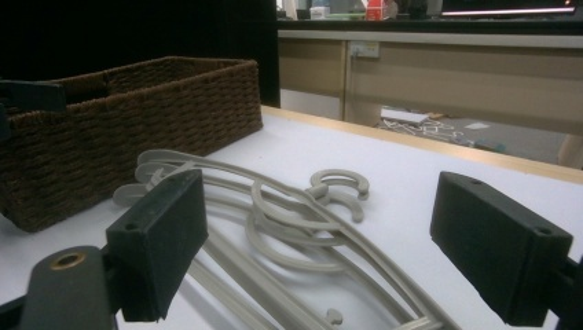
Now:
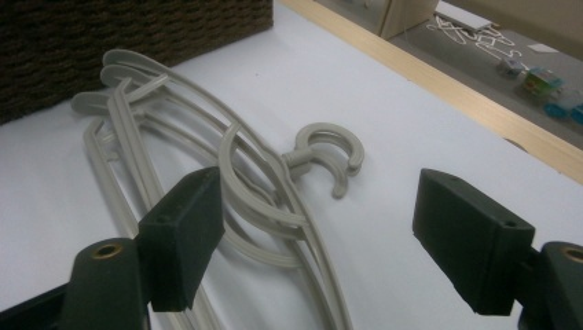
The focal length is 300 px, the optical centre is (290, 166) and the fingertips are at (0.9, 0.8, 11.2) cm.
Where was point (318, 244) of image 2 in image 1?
[361, 240]
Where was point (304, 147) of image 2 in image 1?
[319, 184]
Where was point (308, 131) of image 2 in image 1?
[318, 175]
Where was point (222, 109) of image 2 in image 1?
[242, 173]
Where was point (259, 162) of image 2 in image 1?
[287, 204]
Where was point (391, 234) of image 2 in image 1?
[411, 245]
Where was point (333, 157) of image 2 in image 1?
[344, 196]
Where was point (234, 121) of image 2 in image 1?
[256, 178]
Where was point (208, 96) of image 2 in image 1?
[228, 167]
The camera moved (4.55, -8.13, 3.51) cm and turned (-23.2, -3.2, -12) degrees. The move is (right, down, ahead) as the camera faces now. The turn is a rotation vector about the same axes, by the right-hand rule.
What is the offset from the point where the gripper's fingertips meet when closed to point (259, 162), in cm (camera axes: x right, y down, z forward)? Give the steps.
In image 1: (287, 204)
Lens distortion: small
Without the rotation = (287, 204) rotated by (23.2, 3.2, 12) degrees = (309, 81)
Parallax in y = 81 − 162 = -81 px
Pixels from centre = 81 − 166 = -85 px
Depth = (focal length × move down − pixels from centre × move ahead) / parallax = (300 × (-8.13) − (-85) × 3.51) / (-81) = (-2439 − (-298.35)) / (-81) = -2140.65 / (-81) = 26.4 cm
Right of the camera = (x − centre x) × depth / focal length = (259 − 290) × 26.4 / 300 = -2.7 cm
Down from the camera = (y − centre y) × depth / focal length = (162 − 166) × 26.4 / 300 = -0.4 cm
From the fingertips = (right, down, depth) − fingertips = (-2.7, -0.4, 26.4) − (0.9, 0.8, 11.2) = (-3.6, -1.2, 15.2) cm
Between the fingers? no
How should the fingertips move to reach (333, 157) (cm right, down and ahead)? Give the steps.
In image 1: (344, 196)
Lens distortion: small
Without the rotation = (344, 196) rotated by (23.2, 3.2, 12) degrees = (369, 85)
Parallax in y = 85 − 157 = -72 px
Pixels from centre = 85 − 166 = -81 px
Depth = (focal length × move down − pixels from centre × move ahead) / parallax = (300 × (-8.13) − (-81) × 3.51) / (-72) = (-2439 − (-284.31)) / (-72) = -2154.69 / (-72) = 29.9 cm
Right of the camera = (x − centre x) × depth / focal length = (333 − 290) × 29.9 / 300 = 4.3 cm
Down from the camera = (y − centre y) × depth / focal length = (157 − 166) × 29.9 / 300 = -0.9 cm
From the fingertips = (right, down, depth) − fingertips = (4.3, -0.9, 29.9) − (0.9, 0.8, 11.2) = (3.4, -1.7, 18.7) cm
Between the fingers? no
